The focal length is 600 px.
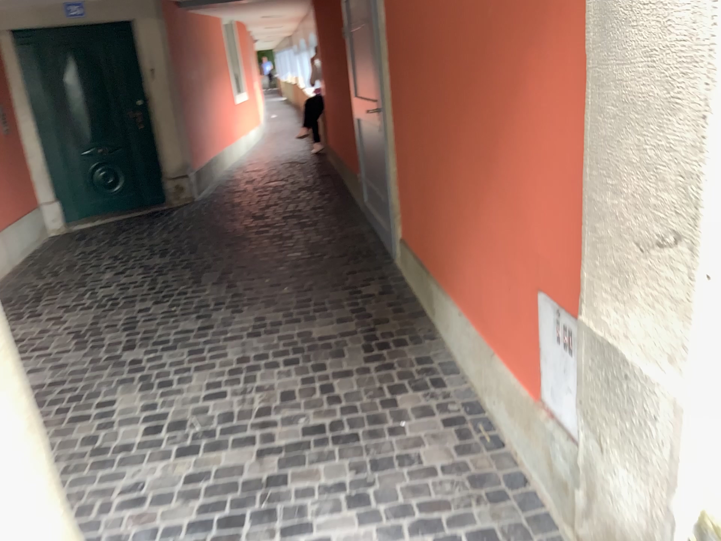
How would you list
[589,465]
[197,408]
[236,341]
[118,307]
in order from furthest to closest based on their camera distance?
[118,307] > [236,341] > [197,408] > [589,465]

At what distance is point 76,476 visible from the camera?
7.73 feet

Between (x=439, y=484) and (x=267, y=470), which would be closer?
(x=439, y=484)

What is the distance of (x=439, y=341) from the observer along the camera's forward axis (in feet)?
9.94

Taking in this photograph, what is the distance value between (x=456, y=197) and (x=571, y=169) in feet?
3.26

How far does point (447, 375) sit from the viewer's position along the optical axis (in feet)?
9.07

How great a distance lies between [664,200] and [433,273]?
6.19ft

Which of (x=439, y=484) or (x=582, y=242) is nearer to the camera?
(x=582, y=242)

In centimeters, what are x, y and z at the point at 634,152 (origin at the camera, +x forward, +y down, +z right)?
(115, -23, 54)

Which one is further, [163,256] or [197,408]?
[163,256]

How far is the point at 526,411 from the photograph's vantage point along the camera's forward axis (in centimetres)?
199

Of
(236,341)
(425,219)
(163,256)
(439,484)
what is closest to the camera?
(439,484)

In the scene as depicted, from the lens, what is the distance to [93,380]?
304 cm

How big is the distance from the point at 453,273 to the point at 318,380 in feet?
2.68

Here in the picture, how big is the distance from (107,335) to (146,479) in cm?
148

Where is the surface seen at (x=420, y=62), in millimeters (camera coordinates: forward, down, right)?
(2660, -924, 290)

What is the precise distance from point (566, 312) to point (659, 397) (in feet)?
1.45

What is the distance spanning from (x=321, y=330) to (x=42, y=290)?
93.8 inches

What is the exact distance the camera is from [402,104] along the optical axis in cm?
308

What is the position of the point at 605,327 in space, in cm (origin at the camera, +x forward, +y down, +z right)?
(135, 13, 57)

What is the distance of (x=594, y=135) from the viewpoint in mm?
1269

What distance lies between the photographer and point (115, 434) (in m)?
2.58

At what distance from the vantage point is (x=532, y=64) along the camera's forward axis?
160 cm
